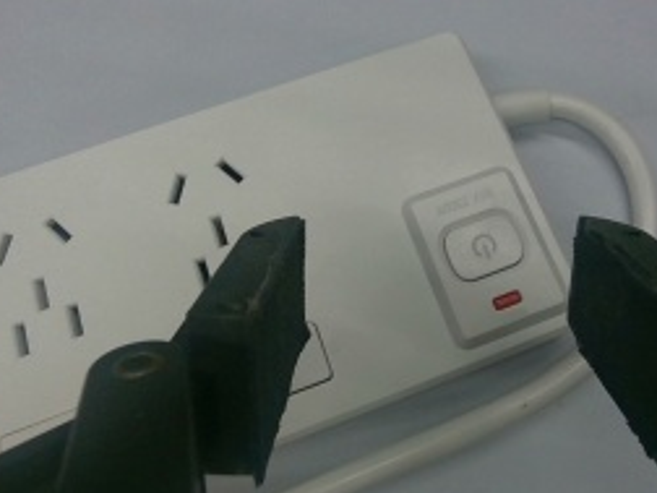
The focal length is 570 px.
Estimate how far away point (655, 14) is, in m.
0.184
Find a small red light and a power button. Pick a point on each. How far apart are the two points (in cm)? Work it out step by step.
Small red light: pixel (509, 298), depth ≈ 13.1 cm
Power button: pixel (483, 243), depth ≈ 13.4 cm
Offset in the image plane ≈ 1.4 cm
Depth offset = 13.4 - 13.1 = 0.3 cm
Straight-line distance = √(offset in the image plane² + depth offset²) = √(1.4² + 0.3²) = 1.4 cm
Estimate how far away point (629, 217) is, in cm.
16.4
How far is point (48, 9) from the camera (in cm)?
18.7
